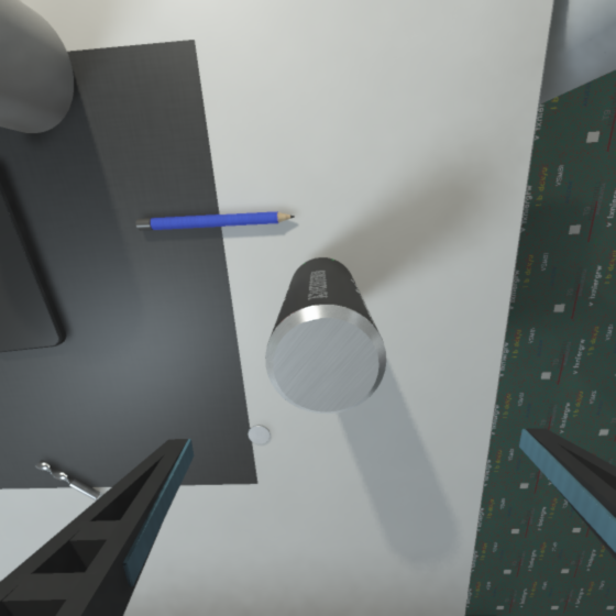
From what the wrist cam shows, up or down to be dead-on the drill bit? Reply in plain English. Go down to aim at the drill bit.
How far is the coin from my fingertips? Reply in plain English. About 25.3 centimetres from the coin.
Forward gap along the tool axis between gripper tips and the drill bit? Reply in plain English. 19.9 centimetres from the fingertips.
